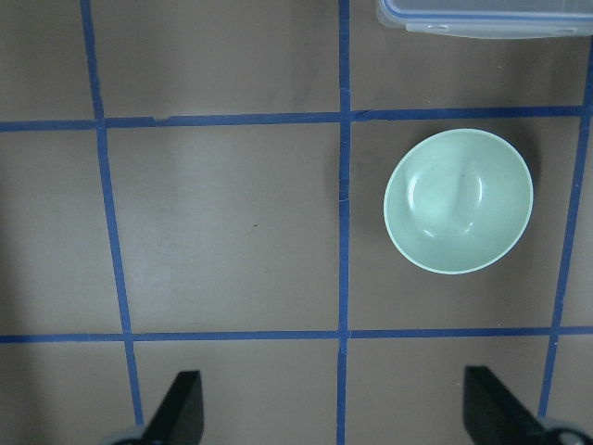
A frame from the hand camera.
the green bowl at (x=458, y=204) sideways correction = Right 15.2 centimetres.
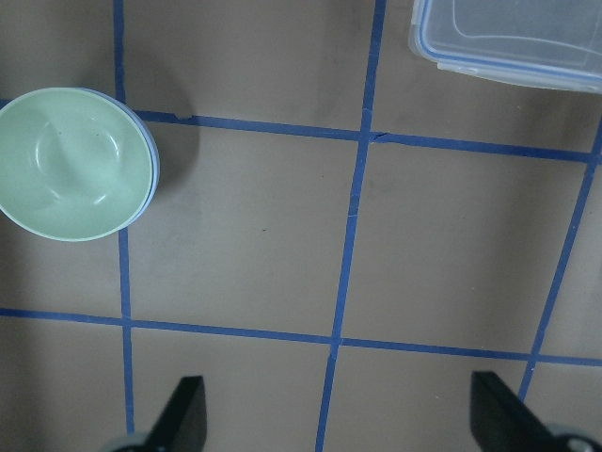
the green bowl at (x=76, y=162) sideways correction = Left 23.8 centimetres.
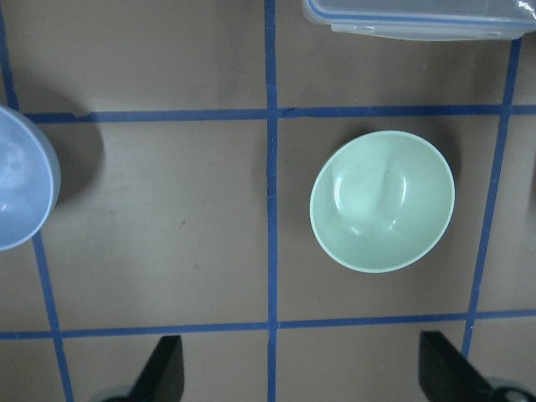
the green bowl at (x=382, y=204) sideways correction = Right 10.6 centimetres.
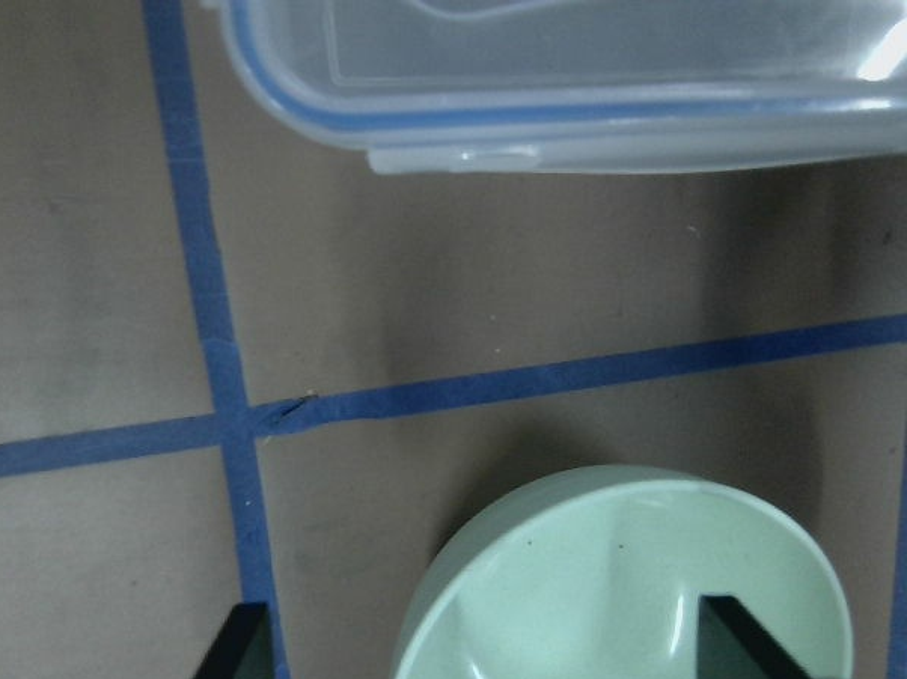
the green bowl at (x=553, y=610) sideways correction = Right 3.1 centimetres.
